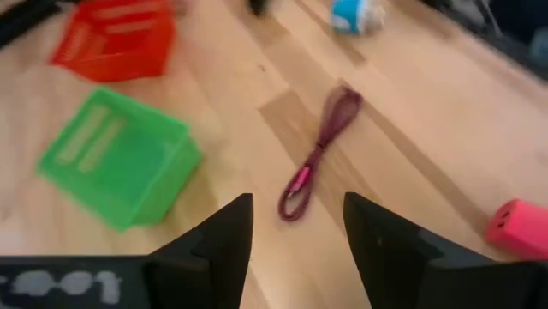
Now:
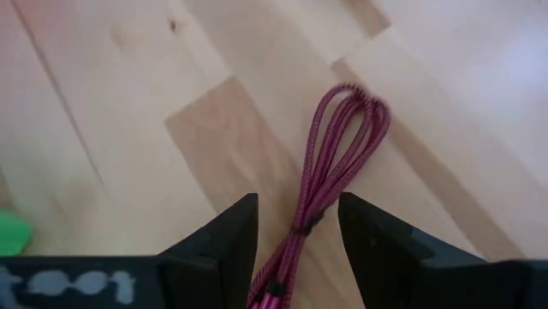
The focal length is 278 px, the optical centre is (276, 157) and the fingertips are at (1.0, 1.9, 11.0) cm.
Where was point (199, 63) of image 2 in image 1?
[274, 84]
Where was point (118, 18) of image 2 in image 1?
[236, 66]
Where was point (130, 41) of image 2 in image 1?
[242, 76]
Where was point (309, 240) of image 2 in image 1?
[325, 155]
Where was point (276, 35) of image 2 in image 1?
[311, 69]
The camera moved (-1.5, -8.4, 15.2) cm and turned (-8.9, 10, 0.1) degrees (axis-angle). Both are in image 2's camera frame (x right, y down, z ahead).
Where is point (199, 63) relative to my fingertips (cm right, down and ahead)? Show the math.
Same point in image 1: (274, 84)
Lens distortion: small
Corrected for the turn = (274, 84) rotated by (8.9, -10, -0.1) degrees = (223, 34)
Parallax in y = 34 - 63 = -29 px
Pixels from centre = 34 - 157 = -123 px
Depth = (focal length * move down - pixels from centre * move ahead) / parallax = (278 * (-8.4) - (-123) * 15.2) / (-29) = (-2335.2 - (-1869.6)) / (-29) = -465.6 / (-29) = 16.1 cm
Right of the camera = (x - centre x) * depth / focal length = (199 - 276) * 16.1 / 278 = -4.5 cm
Down from the camera = (y - centre y) * depth / focal length = (63 - 157) * 16.1 / 278 = -5.4 cm
From the fingertips = (right, down, depth) - fingertips = (-4.5, -5.4, 16.1) - (1.0, 1.9, 11.0) = (-5.5, -7.3, 5.1) cm
Between the fingers? no
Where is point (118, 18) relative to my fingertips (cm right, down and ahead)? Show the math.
Same point in image 1: (236, 66)
Lens distortion: small
Corrected for the turn = (236, 66) rotated by (8.9, -10, -0.1) degrees = (180, 10)
Parallax in x = 180 - 118 = 62 px
Pixels from centre = 180 - 276 = -96 px
Depth = (focal length * move right - pixels from centre * move ahead) / parallax = (278 * (-1.5) - (-96) * 15.2) / 62 = (-417 - (-1459.2)) / 62 = 1042.2 / 62 = 16.8 cm
Right of the camera = (x - centre x) * depth / focal length = (118 - 276) * 16.8 / 278 = -9.5 cm
Down from the camera = (y - centre y) * depth / focal length = (18 - 157) * 16.8 / 278 = -8.4 cm
From the fingertips = (right, down, depth) - fingertips = (-9.5, -8.4, 16.8) - (1.0, 1.9, 11.0) = (-10.5, -10.3, 5.8) cm
Between the fingers? no
